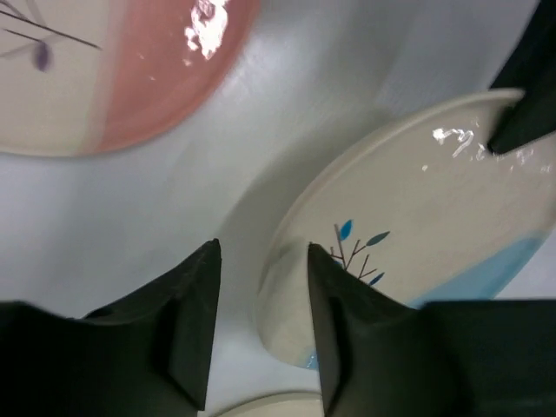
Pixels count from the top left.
The distance from the camera to the surface at (x=148, y=227) is 0.20 m.
The camera sees the surface at (x=456, y=89) at a depth of 0.23 m.
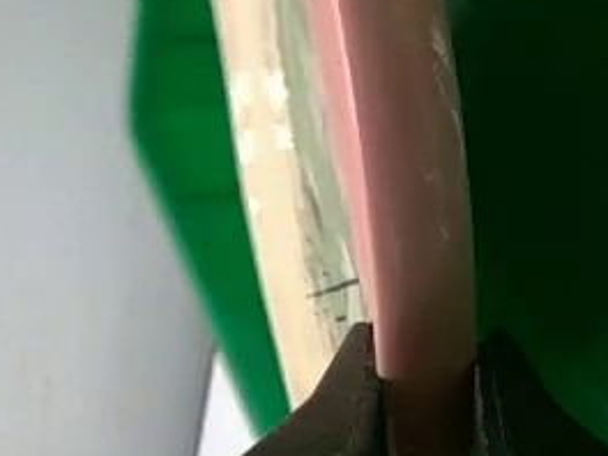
The distance from the camera to the surface at (x=70, y=406) is 0.59 m.
The camera sees the surface at (x=567, y=137) at a depth of 0.22 m.
